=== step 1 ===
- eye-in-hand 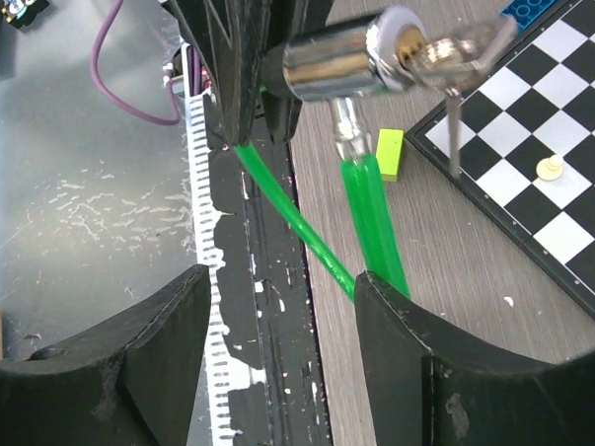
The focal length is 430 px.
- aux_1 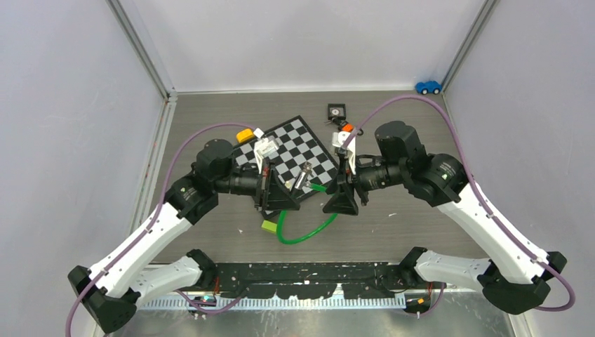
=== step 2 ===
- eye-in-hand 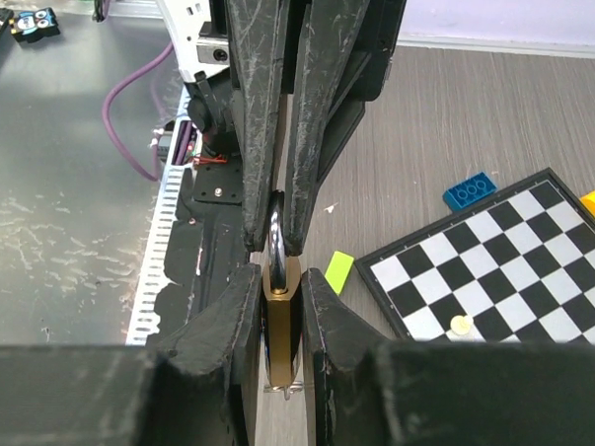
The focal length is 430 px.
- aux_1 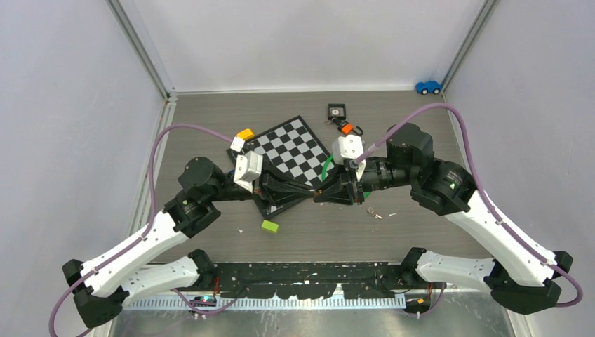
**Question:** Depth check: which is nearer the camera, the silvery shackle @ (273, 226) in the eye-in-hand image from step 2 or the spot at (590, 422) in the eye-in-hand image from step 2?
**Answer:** Between the silvery shackle @ (273, 226) in the eye-in-hand image from step 2 and the spot at (590, 422) in the eye-in-hand image from step 2, the lens is nearest to the spot at (590, 422) in the eye-in-hand image from step 2.

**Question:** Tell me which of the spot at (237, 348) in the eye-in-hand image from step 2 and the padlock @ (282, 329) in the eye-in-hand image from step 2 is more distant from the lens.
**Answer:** When the spot at (237, 348) in the eye-in-hand image from step 2 and the padlock @ (282, 329) in the eye-in-hand image from step 2 are compared by camera distance, the farther is the padlock @ (282, 329) in the eye-in-hand image from step 2.

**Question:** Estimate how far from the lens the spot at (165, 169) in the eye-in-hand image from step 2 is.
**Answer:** In camera coordinates, the spot at (165, 169) in the eye-in-hand image from step 2 has a depth of 59.3 cm.

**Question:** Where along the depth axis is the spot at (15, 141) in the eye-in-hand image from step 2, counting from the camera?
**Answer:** The depth of the spot at (15, 141) in the eye-in-hand image from step 2 is 60.4 cm.

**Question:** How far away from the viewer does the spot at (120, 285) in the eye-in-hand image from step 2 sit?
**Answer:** Looking through the camera, the spot at (120, 285) in the eye-in-hand image from step 2 is about 51.8 cm away.

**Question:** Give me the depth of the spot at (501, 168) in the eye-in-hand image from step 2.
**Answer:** The depth at the spot at (501, 168) in the eye-in-hand image from step 2 is 61.2 cm.

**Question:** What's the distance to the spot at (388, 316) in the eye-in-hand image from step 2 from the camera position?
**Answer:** The camera sees the spot at (388, 316) in the eye-in-hand image from step 2 at a depth of 49.5 cm.

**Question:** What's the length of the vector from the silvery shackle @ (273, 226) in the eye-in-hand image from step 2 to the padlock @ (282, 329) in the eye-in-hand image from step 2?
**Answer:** A string stretched from the silvery shackle @ (273, 226) in the eye-in-hand image from step 2 to the padlock @ (282, 329) in the eye-in-hand image from step 2 would measure 3.0 cm.

